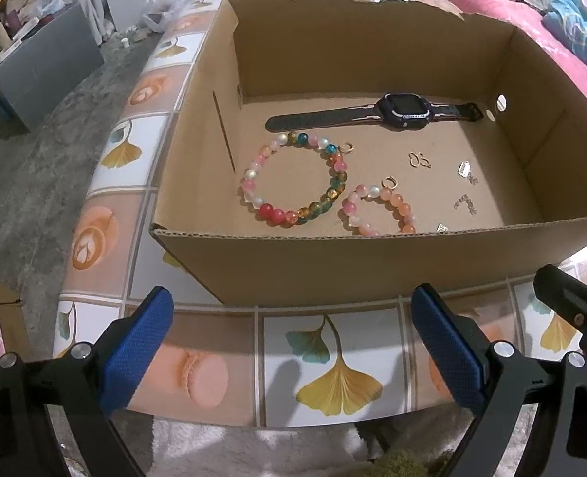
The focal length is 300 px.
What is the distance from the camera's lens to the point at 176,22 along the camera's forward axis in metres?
0.38

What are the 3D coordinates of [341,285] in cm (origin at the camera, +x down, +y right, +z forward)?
(2.4, 2.4, 14.7)

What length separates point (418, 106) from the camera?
0.25 metres

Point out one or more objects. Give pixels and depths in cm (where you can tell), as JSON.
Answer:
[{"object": "open cardboard box", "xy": [291, 257], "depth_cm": 10.9}, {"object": "dark smartwatch", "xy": [403, 114], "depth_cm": 24.9}, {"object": "large multicoloured bead bracelet", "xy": [296, 179]}, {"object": "smaller pink-orange bead bracelet", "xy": [381, 209]}, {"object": "table", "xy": [325, 364], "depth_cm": 17.5}, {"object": "fluffy white rug", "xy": [266, 467]}]

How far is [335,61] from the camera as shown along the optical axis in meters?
0.25

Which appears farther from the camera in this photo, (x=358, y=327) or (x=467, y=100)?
(x=467, y=100)

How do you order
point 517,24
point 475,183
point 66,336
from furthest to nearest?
point 517,24
point 475,183
point 66,336

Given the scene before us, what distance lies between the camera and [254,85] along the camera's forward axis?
0.872ft

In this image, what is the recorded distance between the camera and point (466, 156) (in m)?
0.24

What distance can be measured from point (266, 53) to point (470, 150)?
8.49 inches

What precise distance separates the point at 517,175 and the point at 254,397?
30.0 centimetres

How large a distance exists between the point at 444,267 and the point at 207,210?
0.424 feet

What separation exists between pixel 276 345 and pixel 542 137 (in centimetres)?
29.7

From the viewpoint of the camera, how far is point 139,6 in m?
1.11

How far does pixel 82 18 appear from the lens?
2.818 feet

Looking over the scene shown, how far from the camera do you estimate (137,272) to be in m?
0.20

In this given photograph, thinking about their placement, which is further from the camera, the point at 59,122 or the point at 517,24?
the point at 59,122

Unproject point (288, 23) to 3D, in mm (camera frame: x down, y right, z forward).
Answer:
(-184, -4, 209)
